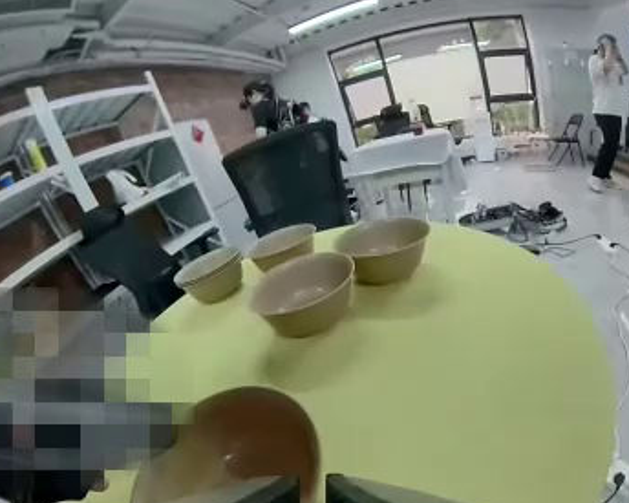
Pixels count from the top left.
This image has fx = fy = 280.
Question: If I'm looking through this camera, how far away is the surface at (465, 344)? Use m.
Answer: Close to 0.205 m.

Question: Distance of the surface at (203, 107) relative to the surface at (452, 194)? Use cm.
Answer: That's roughly 322.0 cm.

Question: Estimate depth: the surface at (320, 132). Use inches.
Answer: Estimated at 46.3 in.

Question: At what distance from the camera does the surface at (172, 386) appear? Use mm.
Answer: The depth is 260 mm.

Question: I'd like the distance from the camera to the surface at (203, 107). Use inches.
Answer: I'd say 136.7 in.

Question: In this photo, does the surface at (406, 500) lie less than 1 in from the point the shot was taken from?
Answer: no

